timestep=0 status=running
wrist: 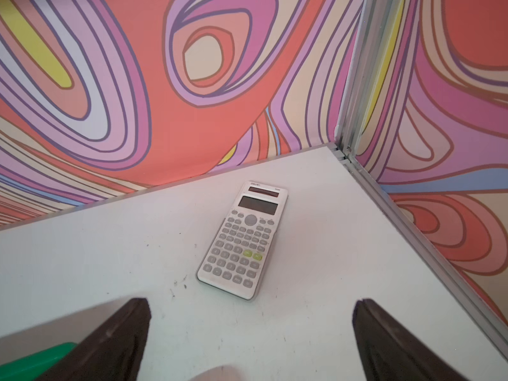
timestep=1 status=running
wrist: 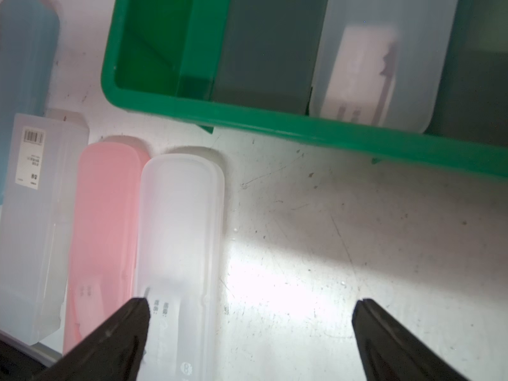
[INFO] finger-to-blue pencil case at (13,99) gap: 328 millimeters.
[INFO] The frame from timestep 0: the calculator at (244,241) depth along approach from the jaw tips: 174 millimeters.
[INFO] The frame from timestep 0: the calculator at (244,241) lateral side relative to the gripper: Left.
